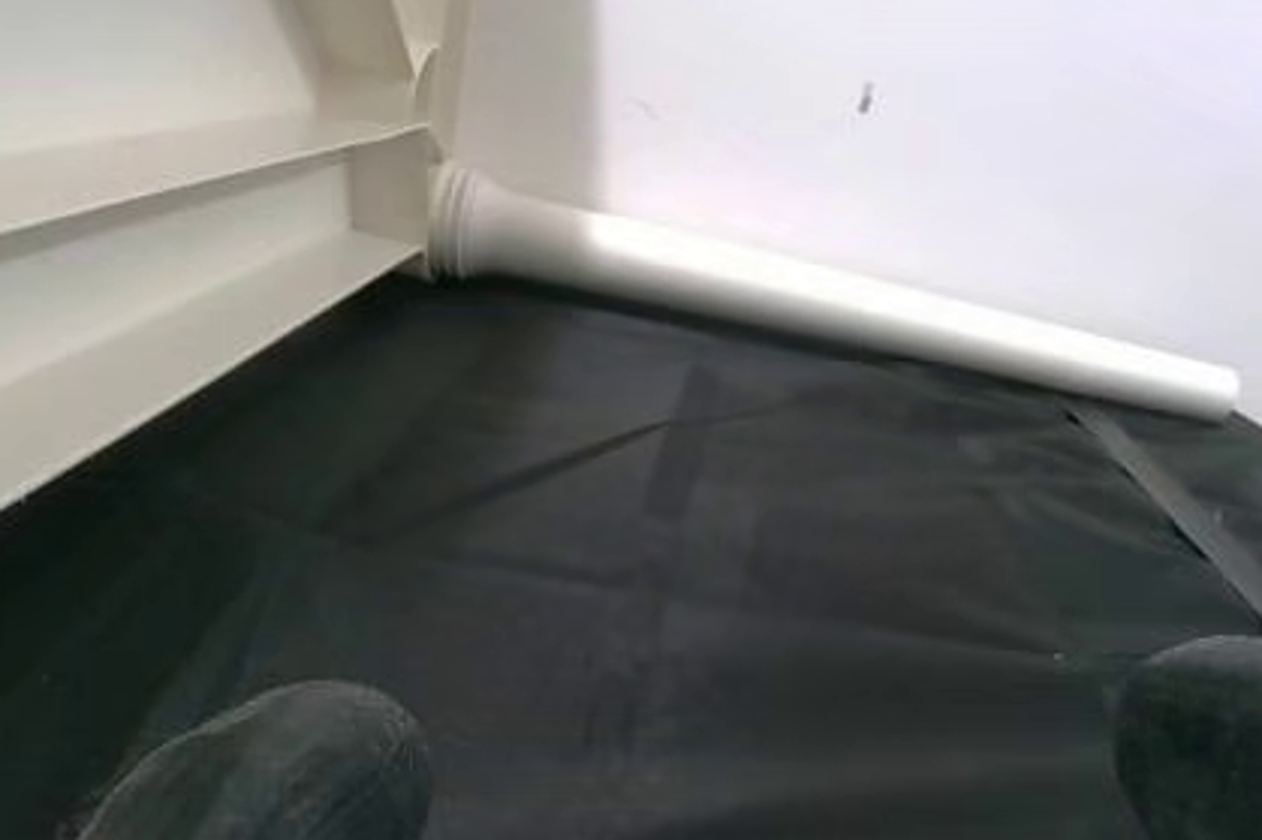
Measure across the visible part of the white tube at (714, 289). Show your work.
Physical span ≈ 35.6 cm
Edges: (435, 217), (1213, 420)
Span in the image = √((1213 - 435)² + (420 - 217)²) = 804 px
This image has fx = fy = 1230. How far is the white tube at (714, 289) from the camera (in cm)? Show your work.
Distance from the camera = focal length × physical span / span in the image = 1230 × 35.6 / 804 = 54.5 cm
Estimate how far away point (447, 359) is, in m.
0.42
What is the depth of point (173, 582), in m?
0.24
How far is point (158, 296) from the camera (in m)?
0.35
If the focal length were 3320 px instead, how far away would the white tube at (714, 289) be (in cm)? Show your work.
Distance from the camera = focal length × physical span / span in the image = 3320 × 35.6 / 804 = 147.0 cm
